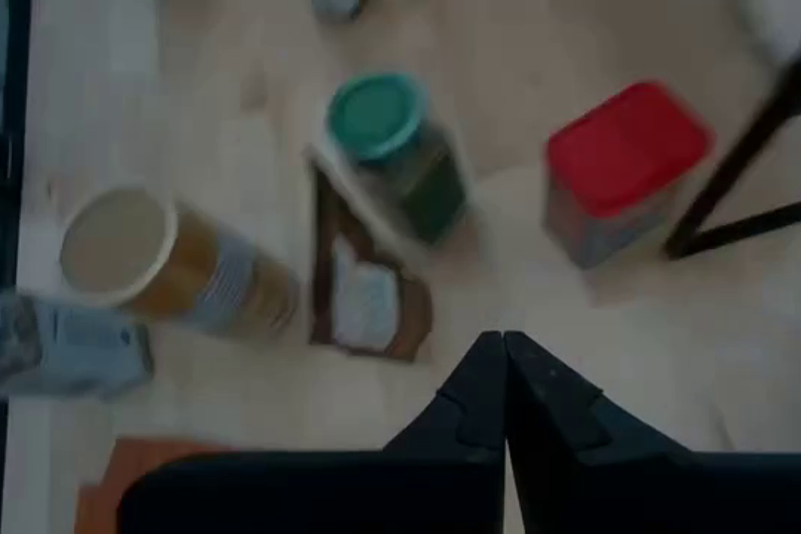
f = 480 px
Q1. How far must the arm move sideways so the gripper is aligned with the green-lidded jar in centimetres?
A1. left: 3.6 centimetres

Q2. How far away along the pointing direction is the green-lidded jar from the gripper fingertips in centimetres?
A2. 10.8 centimetres

Q3. To line the tool tip up with the green-lidded jar, do you move up or down in the image?
A3. up

